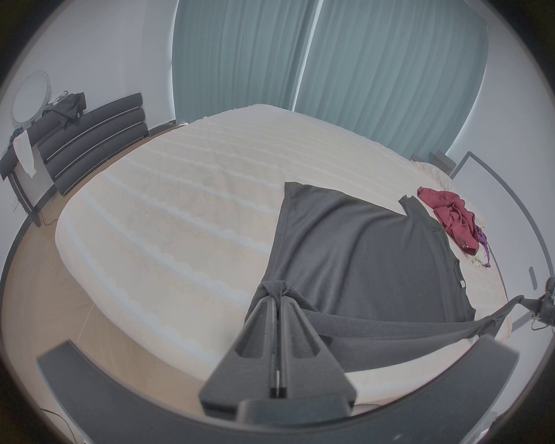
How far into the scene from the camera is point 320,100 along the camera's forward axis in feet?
3.877

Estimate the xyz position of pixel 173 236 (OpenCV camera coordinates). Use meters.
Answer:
(-0.158, 0.023, 0.202)

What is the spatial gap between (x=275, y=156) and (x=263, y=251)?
319 millimetres

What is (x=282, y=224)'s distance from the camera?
0.258 metres

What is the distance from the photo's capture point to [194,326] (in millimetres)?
136

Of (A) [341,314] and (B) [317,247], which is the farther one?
(B) [317,247]

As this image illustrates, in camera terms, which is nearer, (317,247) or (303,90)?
(317,247)

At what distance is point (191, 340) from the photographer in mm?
126

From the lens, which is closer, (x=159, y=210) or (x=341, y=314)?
(x=341, y=314)

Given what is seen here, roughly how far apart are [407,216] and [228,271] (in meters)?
0.495

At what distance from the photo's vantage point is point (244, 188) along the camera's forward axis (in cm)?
30.7

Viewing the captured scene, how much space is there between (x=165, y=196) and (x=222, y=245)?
16.6 centimetres

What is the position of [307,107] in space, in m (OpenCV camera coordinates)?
(0.313, -1.142, 1.268)

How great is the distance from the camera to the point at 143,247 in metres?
0.177

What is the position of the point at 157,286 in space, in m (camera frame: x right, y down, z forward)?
(-0.152, 0.082, 0.151)

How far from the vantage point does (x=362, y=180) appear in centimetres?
45.3

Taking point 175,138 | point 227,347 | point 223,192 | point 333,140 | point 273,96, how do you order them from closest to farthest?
point 227,347, point 223,192, point 175,138, point 333,140, point 273,96

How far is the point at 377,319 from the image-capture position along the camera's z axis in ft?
0.555

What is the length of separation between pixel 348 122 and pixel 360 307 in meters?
1.663

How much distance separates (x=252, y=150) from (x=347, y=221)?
0.340m

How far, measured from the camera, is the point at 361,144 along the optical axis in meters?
0.828

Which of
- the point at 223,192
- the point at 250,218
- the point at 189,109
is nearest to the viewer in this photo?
the point at 250,218

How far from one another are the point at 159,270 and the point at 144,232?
77 millimetres
